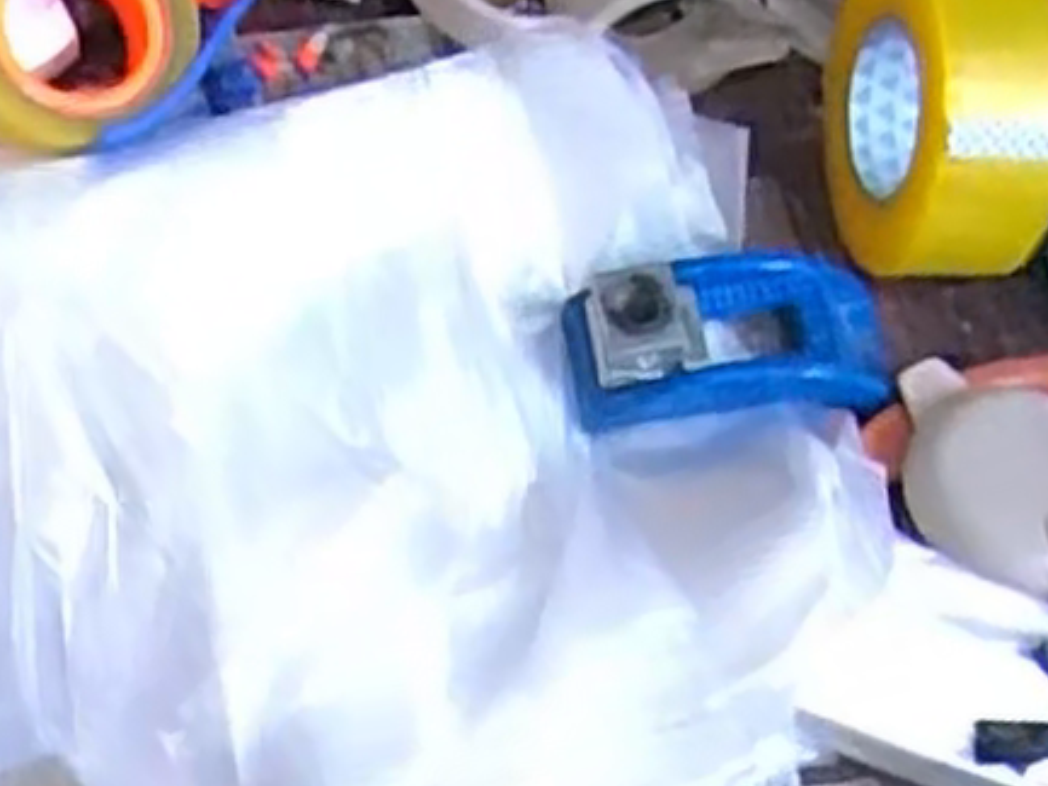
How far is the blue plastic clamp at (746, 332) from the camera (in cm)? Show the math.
Edge pixels: (564, 350), (882, 327)
True span ≈ 12.4 cm
Span in the image = √((882 - 564)² + (350 - 327)²) = 319 px
Focal length ≈ 1710 px
Depth = focal length · true span / span in the image = 1710 · 12.4 / 319 = 66.5 cm
